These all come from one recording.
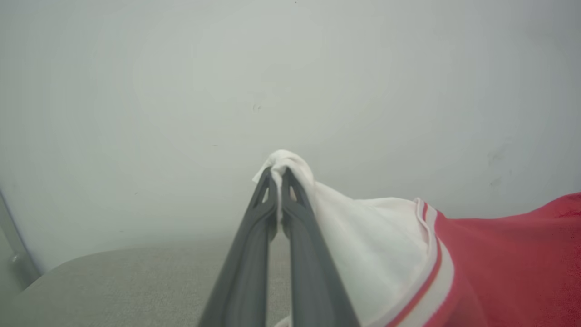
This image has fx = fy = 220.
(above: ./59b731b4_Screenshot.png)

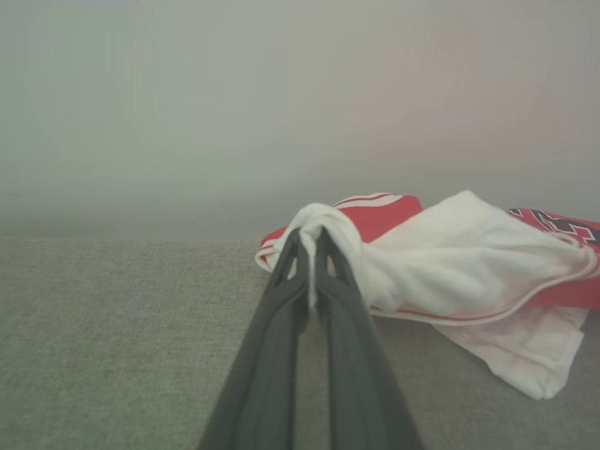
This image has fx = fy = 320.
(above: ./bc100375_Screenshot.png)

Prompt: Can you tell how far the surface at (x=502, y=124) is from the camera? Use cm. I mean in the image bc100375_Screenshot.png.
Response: About 32.5 cm from the camera.

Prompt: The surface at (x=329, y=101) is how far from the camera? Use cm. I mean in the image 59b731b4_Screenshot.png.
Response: 56.2 cm, roughly.

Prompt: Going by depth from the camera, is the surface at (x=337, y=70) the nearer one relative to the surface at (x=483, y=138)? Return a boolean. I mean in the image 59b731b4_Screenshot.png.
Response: true

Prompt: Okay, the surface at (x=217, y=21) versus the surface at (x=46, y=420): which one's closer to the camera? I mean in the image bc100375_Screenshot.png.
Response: The surface at (x=46, y=420) is nearer the lens.

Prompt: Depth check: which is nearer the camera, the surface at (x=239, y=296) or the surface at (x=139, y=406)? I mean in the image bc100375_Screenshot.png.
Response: The surface at (x=139, y=406) is nearer.

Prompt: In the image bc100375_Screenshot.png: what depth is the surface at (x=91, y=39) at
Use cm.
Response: Roughly 28.9 cm from the viewpoint.

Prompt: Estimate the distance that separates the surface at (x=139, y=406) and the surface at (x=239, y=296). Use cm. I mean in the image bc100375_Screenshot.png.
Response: It comes to 7.5 cm.

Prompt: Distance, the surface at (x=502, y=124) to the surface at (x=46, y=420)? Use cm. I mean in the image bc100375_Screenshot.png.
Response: The distance is about 42.7 cm.

